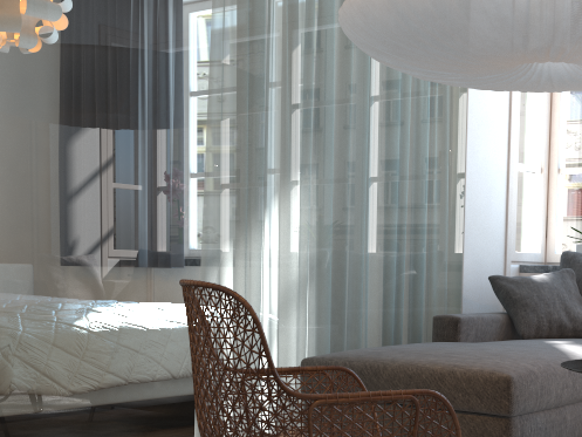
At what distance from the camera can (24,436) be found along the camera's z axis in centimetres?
337

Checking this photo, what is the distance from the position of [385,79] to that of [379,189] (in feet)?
1.66

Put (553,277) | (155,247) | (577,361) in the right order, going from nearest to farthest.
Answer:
(577,361) < (155,247) < (553,277)

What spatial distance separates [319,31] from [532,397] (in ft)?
6.11

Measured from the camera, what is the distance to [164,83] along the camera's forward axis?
3.89 m

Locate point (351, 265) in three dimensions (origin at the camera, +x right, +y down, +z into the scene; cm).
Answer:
(28, 21, 472)

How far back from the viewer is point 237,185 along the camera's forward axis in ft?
13.7

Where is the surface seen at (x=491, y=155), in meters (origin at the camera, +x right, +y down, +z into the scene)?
(1.09, -0.34, 5.68)

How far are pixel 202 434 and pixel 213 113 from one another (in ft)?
5.23

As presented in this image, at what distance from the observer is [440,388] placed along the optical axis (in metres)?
3.68

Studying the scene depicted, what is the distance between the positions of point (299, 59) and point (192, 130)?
2.32 feet

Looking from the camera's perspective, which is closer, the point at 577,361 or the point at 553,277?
the point at 577,361

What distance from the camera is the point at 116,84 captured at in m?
3.73

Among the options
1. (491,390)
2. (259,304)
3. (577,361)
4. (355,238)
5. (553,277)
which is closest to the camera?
(577,361)

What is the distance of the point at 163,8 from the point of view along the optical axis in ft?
12.8

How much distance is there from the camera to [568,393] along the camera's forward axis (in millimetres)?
3835

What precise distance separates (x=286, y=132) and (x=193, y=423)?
1.26 metres

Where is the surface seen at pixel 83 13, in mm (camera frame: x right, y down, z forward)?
(-673, -659, 3636)

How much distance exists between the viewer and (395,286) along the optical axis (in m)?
4.98

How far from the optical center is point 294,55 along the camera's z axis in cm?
445

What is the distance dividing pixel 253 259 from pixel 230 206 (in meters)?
0.24

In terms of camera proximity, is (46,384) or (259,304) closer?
(46,384)

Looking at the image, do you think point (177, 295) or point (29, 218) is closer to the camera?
point (29, 218)
